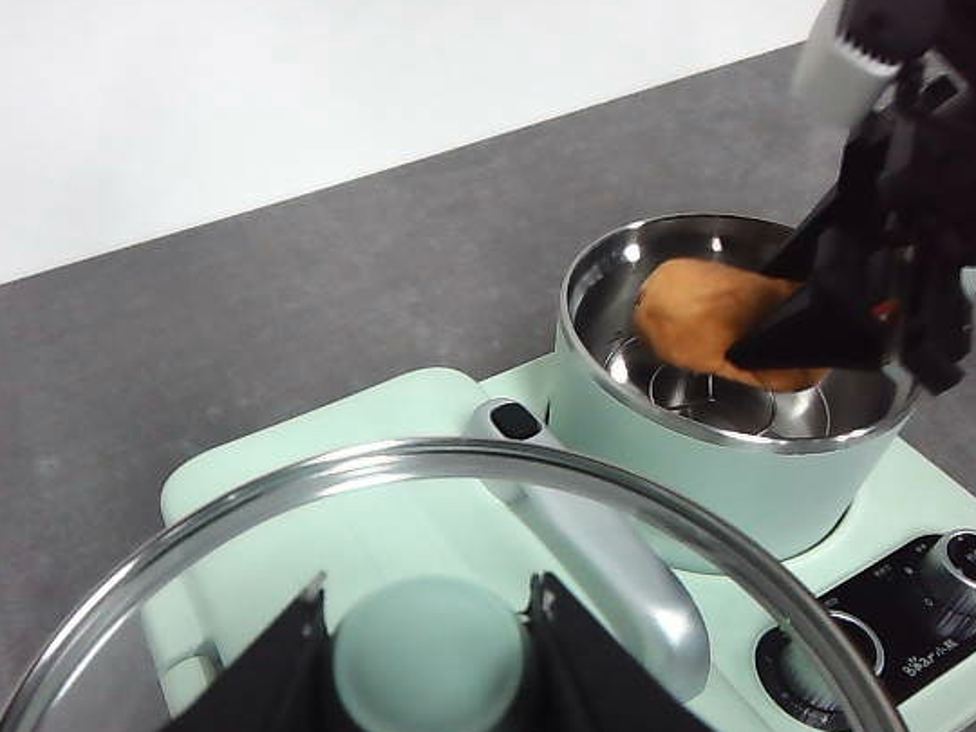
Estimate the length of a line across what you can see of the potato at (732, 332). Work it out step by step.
Actual span ~ 4.8 cm
Opposite edges: (722, 376), (748, 271)
Span in the image = sqrt((748 - 722)**2 + (376 - 271)**2) = 108 px
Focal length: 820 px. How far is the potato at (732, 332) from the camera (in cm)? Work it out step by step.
Depth = focal length * actual span / span in the image = 820 * 4.8 / 108 = 36.4 cm
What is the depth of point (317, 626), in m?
0.10
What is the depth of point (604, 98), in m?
0.80
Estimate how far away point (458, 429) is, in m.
0.40
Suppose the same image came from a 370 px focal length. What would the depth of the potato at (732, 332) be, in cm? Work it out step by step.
Depth = focal length * actual span / span in the image = 370 * 4.8 / 108 = 16.4 cm
